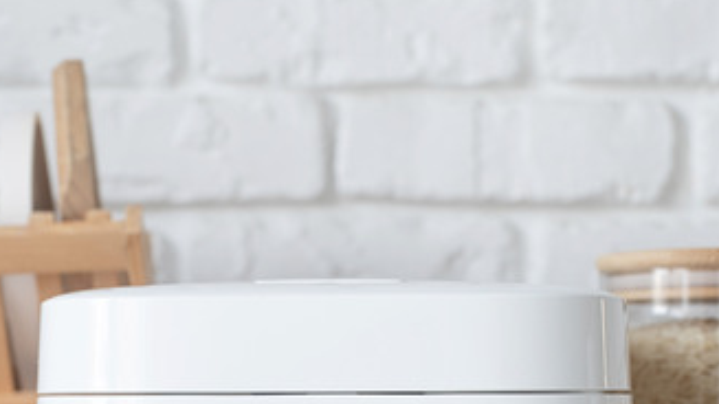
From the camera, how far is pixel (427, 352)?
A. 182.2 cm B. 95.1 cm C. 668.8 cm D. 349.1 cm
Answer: B
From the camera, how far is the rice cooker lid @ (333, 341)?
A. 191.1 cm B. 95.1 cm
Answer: B
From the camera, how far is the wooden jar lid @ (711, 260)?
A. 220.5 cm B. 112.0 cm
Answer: B
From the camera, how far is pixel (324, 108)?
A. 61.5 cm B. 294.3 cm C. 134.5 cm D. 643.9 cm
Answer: C
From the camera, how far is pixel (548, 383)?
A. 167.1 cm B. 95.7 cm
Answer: B
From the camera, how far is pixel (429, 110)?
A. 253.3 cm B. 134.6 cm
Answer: B
